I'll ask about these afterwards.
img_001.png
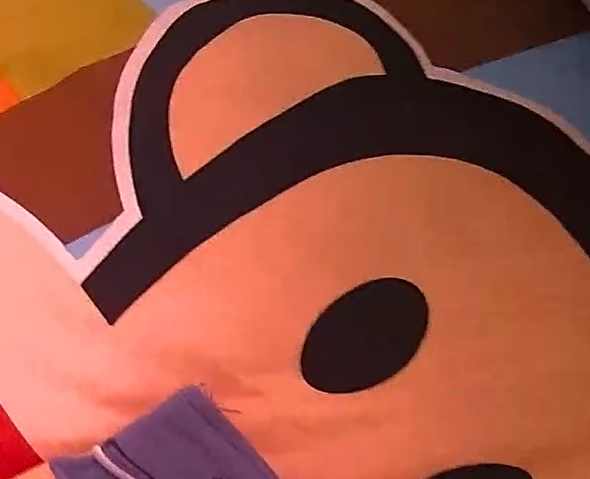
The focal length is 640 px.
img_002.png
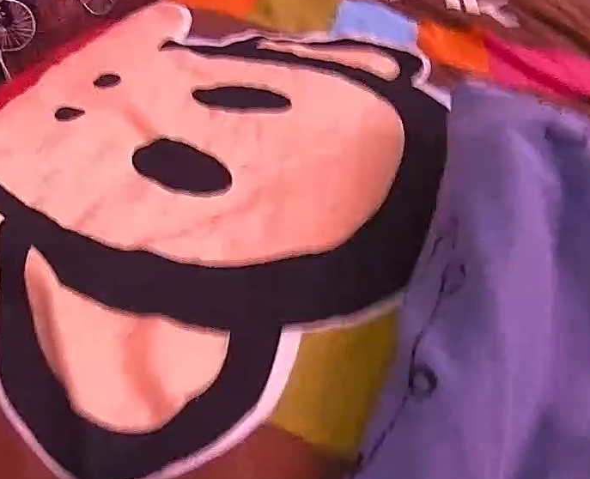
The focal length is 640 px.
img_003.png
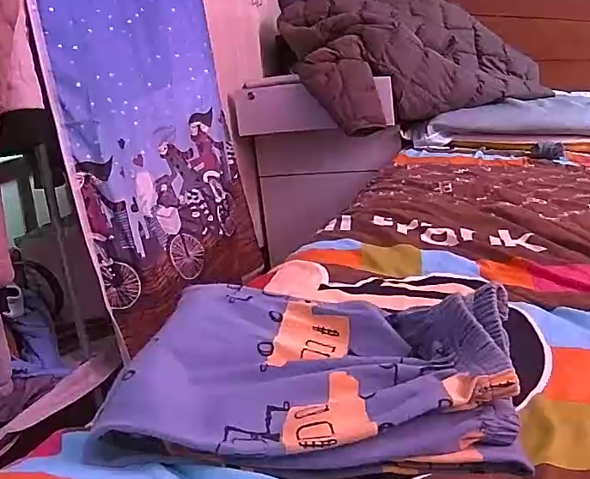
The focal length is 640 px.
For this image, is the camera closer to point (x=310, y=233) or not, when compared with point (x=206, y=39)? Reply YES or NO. NO
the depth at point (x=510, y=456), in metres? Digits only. 0.273
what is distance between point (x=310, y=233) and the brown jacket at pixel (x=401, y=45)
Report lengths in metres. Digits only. 0.590
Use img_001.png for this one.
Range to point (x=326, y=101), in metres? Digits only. 0.221
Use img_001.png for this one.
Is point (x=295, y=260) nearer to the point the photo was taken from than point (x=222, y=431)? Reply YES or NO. NO
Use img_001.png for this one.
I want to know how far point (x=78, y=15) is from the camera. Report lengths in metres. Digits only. 0.237
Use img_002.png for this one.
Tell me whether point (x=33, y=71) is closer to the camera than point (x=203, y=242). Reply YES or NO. NO
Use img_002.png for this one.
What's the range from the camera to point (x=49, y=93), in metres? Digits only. 0.303
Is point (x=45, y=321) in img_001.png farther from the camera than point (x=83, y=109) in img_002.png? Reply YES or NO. NO
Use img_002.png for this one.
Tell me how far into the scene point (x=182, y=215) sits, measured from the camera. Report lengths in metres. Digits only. 0.237
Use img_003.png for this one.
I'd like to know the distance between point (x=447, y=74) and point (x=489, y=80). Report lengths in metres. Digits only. 0.141
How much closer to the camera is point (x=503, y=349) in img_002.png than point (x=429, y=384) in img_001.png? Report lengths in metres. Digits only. 0.037
